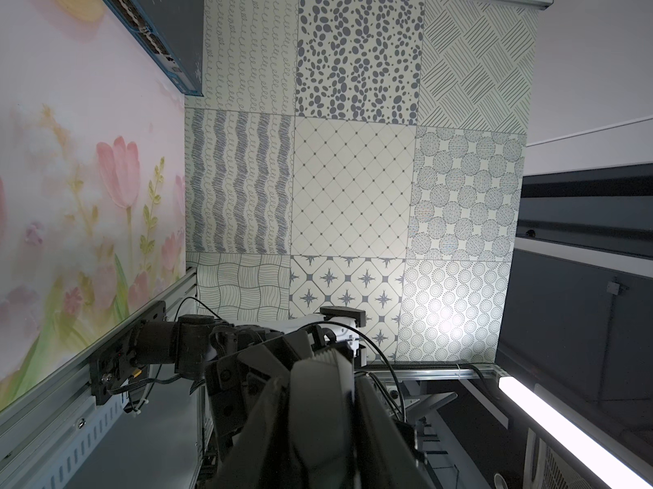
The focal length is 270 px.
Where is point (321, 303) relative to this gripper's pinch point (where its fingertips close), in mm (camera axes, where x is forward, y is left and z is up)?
(729, 13, -117)

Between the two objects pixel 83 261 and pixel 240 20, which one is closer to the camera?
pixel 83 261

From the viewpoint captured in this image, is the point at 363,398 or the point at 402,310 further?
the point at 402,310

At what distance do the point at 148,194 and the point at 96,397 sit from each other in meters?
0.30

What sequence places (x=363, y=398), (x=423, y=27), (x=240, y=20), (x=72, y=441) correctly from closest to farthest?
(x=363, y=398) → (x=72, y=441) → (x=240, y=20) → (x=423, y=27)

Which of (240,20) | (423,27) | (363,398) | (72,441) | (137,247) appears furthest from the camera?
(423,27)

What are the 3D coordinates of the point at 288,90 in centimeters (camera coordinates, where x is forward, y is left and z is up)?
(72.8, 10.3, 38.9)

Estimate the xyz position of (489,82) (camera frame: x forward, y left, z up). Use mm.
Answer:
(800, -472, 443)

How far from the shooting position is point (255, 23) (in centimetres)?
69.6

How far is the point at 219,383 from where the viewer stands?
0.20 metres

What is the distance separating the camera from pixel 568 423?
0.66m

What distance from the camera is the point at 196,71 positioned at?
57.7 cm

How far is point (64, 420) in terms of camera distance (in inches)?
12.15

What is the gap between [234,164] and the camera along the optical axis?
2.417 ft

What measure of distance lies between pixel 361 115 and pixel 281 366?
723 mm

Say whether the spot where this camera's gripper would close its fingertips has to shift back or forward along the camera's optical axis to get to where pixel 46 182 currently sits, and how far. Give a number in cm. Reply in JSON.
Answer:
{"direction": "forward", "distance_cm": 17.8}

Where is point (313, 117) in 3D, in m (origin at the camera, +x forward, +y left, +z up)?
(0.745, 0.036, 0.328)

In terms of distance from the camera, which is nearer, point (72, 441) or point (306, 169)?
point (72, 441)

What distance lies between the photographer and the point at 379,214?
80.5 centimetres

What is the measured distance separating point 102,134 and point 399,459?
1.533 ft

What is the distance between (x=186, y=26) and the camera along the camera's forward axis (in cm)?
50.7

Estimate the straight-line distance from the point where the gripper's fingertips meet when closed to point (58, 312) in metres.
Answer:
0.36

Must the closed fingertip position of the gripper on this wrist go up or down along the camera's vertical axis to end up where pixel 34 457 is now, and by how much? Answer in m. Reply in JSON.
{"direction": "down", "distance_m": 0.154}

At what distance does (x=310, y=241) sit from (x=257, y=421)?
0.72 metres

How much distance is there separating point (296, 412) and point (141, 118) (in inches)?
21.30

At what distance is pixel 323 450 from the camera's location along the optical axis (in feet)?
0.22

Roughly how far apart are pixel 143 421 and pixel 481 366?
93.4cm
